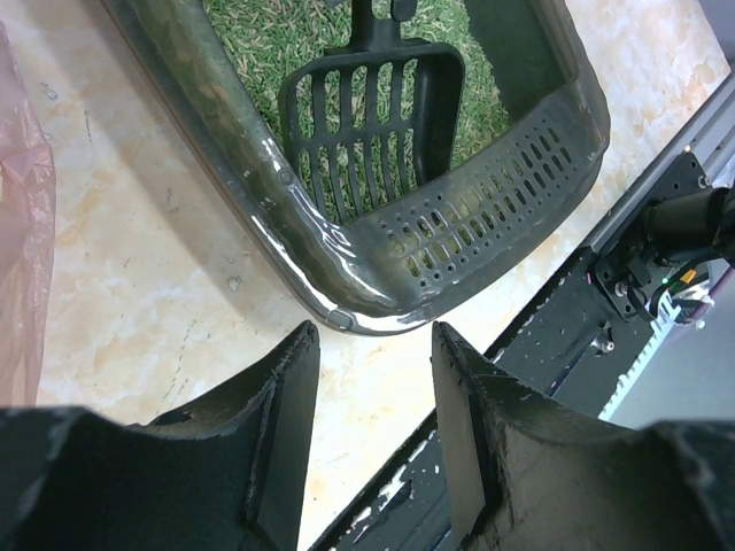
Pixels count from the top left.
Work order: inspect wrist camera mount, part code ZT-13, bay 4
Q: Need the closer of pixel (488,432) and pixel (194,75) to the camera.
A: pixel (488,432)
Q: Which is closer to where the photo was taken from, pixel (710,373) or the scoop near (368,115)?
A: the scoop near (368,115)
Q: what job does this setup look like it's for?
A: Looks like scooping out or cleaning a litter tray.
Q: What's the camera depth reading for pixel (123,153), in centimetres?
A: 26.0 centimeters
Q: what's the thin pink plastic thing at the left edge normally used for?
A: It looks like a plastic bag, normally used for holding or carrying things such as rubbish.
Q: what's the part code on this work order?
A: ZT-13
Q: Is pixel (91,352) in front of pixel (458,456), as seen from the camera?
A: no
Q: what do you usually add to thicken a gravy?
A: Flour or cornstarch
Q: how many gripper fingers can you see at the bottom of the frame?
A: There are two gripper fingers.
